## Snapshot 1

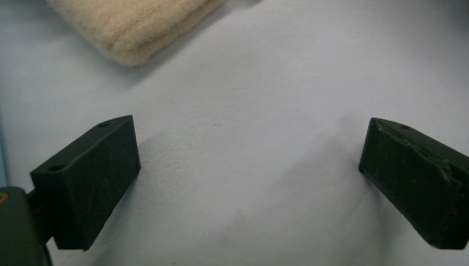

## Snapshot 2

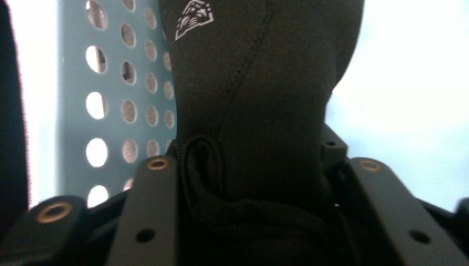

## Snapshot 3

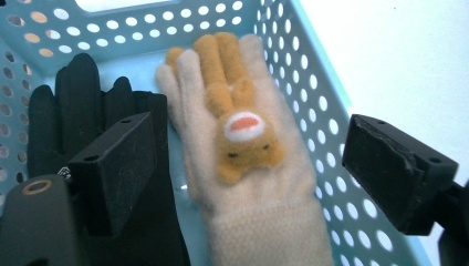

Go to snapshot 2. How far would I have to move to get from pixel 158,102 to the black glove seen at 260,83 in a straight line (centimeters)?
Looks like 6.6 centimetres.
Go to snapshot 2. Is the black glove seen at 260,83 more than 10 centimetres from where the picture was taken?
Nope.
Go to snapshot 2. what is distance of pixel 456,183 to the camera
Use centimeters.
I'd say 11.5 centimetres.
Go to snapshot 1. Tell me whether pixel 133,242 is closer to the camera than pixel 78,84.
Yep.
